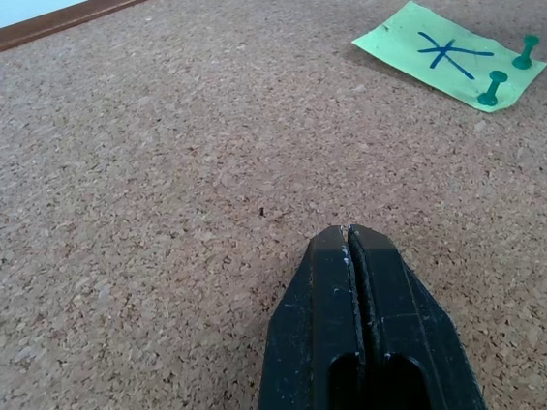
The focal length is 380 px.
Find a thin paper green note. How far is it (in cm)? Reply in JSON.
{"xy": [457, 59], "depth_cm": 17.4}
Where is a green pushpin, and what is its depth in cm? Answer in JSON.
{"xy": [521, 63], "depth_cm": 17.1}
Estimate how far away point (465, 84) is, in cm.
16.2
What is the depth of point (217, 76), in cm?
16.2
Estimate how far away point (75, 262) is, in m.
0.11
